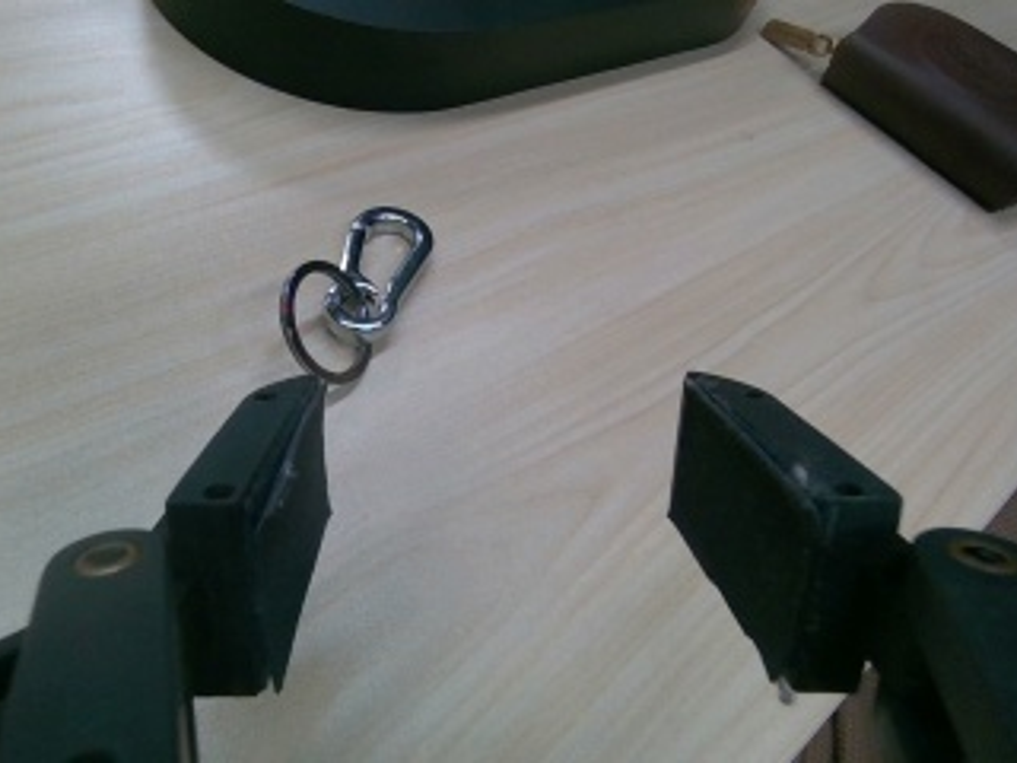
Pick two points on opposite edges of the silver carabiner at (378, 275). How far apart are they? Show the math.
True size ≈ 1.8 cm
Edge pixels: (344, 258), (404, 288)
Size in pixels = sqrt((404 - 344)^2 + (288 - 258)^2) = 67 px
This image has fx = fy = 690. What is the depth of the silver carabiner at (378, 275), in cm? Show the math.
Distance from the camera = focal length * true size / size in pixels = 690 * 1.8 / 67 = 18.5 cm
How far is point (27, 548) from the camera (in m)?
0.133
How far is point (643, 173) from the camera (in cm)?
24.4
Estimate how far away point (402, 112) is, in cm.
22.7
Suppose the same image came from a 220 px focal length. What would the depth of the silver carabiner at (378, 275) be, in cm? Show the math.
Distance from the camera = focal length * true size / size in pixels = 220 * 1.8 / 67 = 5.9 cm
